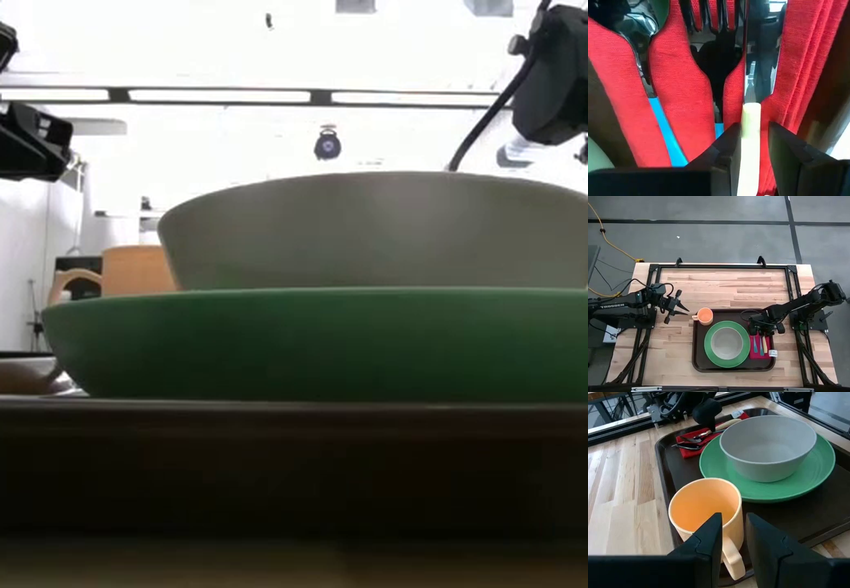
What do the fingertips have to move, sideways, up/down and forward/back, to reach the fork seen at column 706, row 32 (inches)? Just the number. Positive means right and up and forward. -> [-0.9, 2.2, -0.5]
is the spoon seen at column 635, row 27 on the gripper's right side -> no
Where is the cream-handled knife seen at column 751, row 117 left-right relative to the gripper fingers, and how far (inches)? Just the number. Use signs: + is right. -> -0.1
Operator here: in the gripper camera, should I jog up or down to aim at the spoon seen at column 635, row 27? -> up
